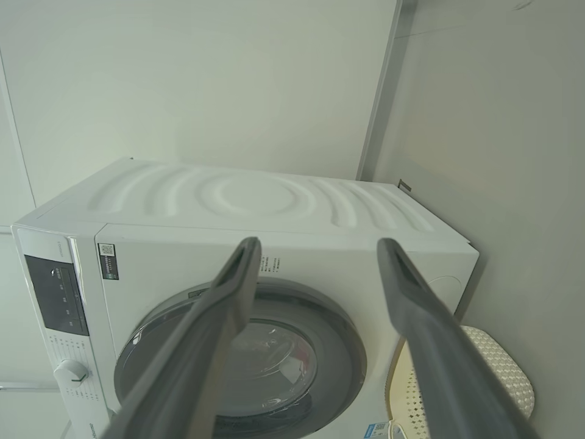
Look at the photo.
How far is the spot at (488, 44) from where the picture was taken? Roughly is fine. It's 643 mm away.
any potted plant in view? No, there's no potted plant in view.
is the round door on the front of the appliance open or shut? shut
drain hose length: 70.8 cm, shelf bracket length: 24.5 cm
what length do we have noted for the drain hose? The drain hose is noted as 70.8 cm long.
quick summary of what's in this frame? A white front-loading washing machine stands against pale walls with a perforated basket beside it, seen between two grey gripper fingers.
